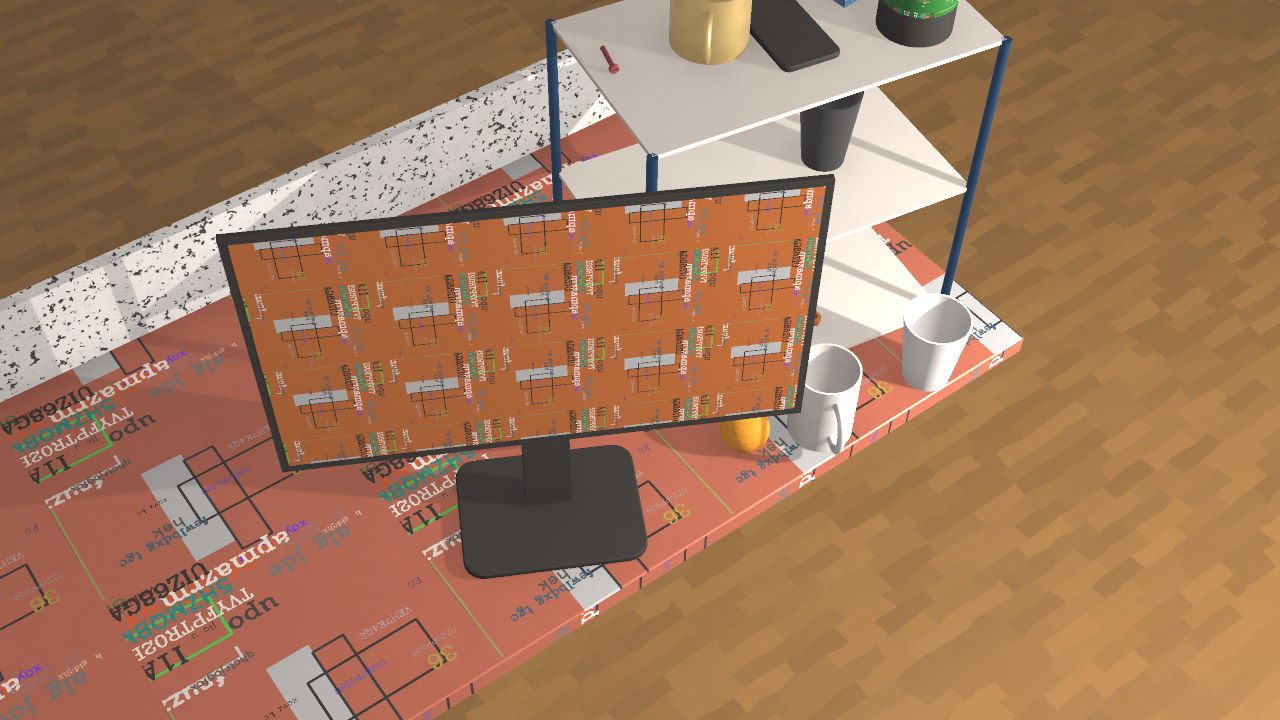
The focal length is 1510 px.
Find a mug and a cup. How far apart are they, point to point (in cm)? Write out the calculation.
Mug: pixel (709, 29), depth: about 159.9 cm
Cup: pixel (937, 326), depth: about 195.9 cm
Difference across the image: about 43.9 cm
Depth difference = 195.9 - 159.9 = 36.0 cm
Distance = sqrt(difference across the image^2 + depth difference^2) = sqrt(43.9^2 + 36.0^2) = 56.8 cm
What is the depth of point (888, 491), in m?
2.959
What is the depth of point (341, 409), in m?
1.619
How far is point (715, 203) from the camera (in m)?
1.470
